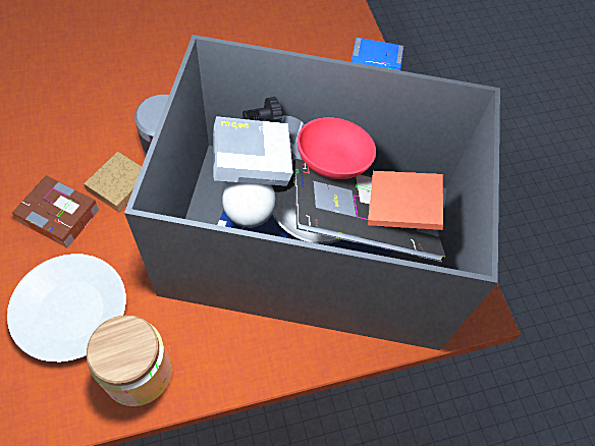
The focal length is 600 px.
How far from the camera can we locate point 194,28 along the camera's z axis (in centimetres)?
104.4

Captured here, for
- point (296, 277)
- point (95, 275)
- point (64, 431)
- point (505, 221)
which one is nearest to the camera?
point (296, 277)

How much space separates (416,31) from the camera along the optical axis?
7.468ft

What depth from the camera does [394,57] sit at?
0.77 metres

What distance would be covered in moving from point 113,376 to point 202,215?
0.28 m

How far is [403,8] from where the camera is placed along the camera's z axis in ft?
7.66

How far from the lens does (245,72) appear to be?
76.6cm

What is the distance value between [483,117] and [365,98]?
5.92 inches

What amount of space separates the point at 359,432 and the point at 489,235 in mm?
1055

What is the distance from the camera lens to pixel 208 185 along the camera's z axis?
0.88 meters

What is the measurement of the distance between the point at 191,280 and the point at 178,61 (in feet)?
1.46

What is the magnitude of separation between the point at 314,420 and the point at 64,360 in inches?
37.40

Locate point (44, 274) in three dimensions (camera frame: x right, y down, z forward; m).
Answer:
(-0.333, 0.068, 0.786)

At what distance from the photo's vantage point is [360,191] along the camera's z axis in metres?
0.73

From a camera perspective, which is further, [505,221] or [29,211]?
[505,221]

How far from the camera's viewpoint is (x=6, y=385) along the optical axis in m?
0.73

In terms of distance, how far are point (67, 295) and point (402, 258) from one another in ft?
1.50

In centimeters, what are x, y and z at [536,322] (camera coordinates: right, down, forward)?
(68.7, 28.6, 171.7)

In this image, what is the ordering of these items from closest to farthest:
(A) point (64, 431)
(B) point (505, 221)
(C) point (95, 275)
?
(A) point (64, 431), (C) point (95, 275), (B) point (505, 221)

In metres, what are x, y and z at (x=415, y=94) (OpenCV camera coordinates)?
(0.147, -0.161, 0.744)

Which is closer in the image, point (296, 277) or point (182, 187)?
point (296, 277)

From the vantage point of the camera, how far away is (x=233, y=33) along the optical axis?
1.04m
